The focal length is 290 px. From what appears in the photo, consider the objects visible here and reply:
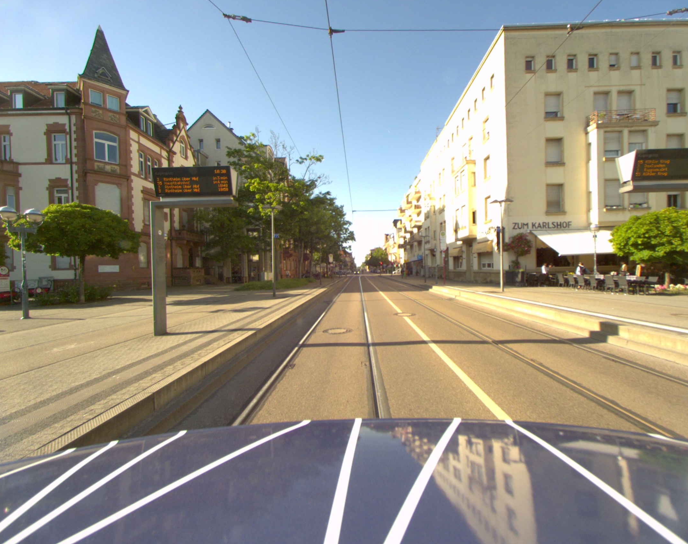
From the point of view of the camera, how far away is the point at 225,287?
2743cm

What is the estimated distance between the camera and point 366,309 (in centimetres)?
1215

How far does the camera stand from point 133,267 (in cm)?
2473

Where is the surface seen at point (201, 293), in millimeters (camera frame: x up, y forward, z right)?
(-1547, 21649, -10124)

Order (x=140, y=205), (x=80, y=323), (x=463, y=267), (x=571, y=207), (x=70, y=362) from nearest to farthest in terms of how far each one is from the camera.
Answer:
(x=70, y=362) < (x=80, y=323) < (x=571, y=207) < (x=140, y=205) < (x=463, y=267)

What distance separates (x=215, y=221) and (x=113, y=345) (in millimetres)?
26365

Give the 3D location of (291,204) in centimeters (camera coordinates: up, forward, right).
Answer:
(535, 2368, -406)

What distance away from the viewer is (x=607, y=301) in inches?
428

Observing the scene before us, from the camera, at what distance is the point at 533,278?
18.2 metres

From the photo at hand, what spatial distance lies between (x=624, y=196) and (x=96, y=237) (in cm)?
1983

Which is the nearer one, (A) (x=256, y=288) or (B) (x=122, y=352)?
(B) (x=122, y=352)

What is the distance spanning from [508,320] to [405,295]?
937 cm

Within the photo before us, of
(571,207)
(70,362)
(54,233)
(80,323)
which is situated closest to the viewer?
(70,362)

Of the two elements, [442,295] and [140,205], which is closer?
[442,295]

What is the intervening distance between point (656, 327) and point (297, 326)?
8532mm

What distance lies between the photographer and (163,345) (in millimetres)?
6087

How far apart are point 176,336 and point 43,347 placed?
2818 mm

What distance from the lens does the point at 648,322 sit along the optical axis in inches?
253

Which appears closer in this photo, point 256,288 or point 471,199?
point 256,288

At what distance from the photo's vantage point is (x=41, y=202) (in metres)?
22.8

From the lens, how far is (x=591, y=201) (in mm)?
19945

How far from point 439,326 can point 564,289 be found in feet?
46.3

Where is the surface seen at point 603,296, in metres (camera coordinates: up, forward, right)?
(-1.13, 13.01, 12.16)
